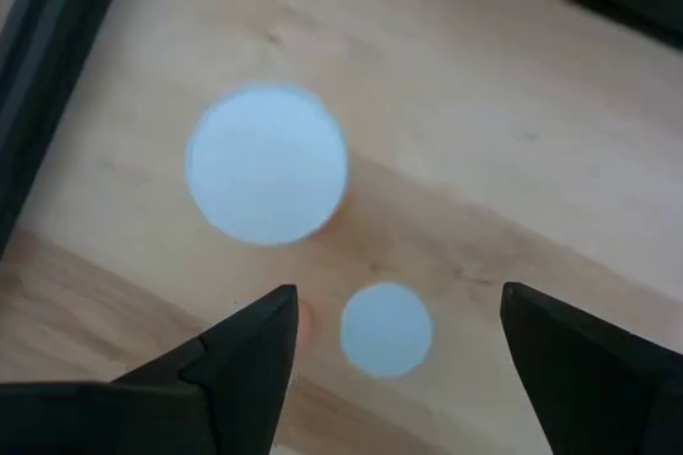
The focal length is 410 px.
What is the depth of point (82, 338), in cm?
18.8
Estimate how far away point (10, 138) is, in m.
0.169
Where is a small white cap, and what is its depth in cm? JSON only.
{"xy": [385, 330], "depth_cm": 11.7}
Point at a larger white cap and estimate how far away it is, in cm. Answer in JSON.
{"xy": [264, 164], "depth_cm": 11.2}
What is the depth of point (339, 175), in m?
0.111
